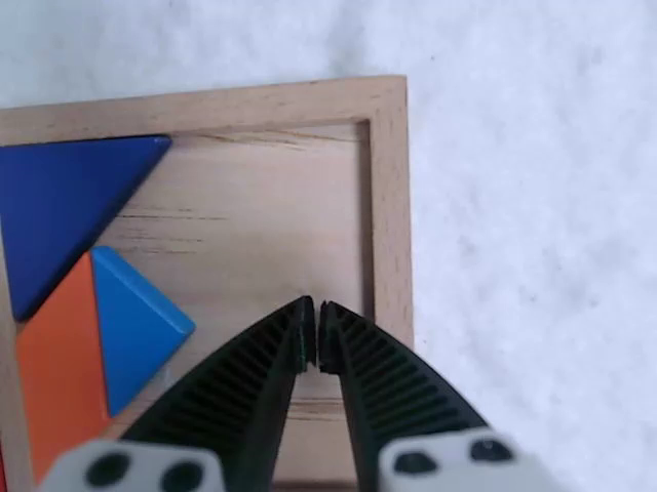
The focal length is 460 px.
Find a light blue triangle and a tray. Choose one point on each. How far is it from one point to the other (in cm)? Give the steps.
Light blue triangle: pixel (134, 328), depth ≈ 13.3 cm
Tray: pixel (390, 205), depth ≈ 12.7 cm
Offset across the image ≈ 8.1 cm
Depth offset = 13.3 - 12.7 = 0.6 cm
Distance = √(offset across the image² + depth offset²) = √(8.1² + 0.6²) = 8.1 cm
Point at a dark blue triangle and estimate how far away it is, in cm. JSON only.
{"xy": [72, 205], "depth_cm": 13.1}
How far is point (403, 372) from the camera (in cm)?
10.0
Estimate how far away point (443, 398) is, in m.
0.092
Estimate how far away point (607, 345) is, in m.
0.128
